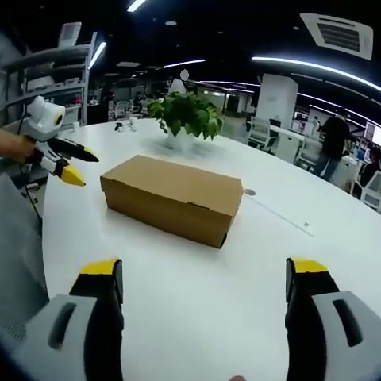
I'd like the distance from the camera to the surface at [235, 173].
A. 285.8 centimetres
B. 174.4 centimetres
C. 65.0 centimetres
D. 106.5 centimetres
C

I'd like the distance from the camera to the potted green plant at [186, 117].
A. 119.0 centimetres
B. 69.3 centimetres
B

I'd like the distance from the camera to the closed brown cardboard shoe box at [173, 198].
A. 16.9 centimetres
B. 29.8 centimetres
B

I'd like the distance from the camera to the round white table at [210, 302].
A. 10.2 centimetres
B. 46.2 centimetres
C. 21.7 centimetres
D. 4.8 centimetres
C

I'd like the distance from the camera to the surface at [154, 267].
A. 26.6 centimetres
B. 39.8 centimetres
A

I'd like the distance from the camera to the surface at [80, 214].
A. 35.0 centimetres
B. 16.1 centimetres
A

